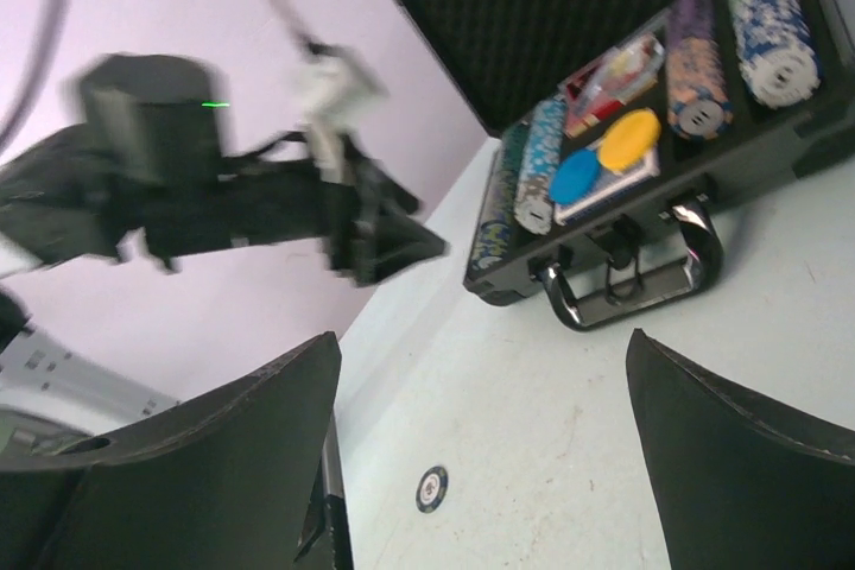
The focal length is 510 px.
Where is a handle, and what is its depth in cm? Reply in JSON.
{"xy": [679, 279], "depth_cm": 33.4}
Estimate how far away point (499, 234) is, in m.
0.47
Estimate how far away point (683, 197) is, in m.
0.33
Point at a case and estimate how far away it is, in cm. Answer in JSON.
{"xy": [508, 44], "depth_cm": 54.5}
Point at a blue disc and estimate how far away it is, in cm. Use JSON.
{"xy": [577, 172], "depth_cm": 40.9}
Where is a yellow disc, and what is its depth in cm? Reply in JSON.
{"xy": [634, 133], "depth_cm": 37.4}
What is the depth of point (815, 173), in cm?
30.8
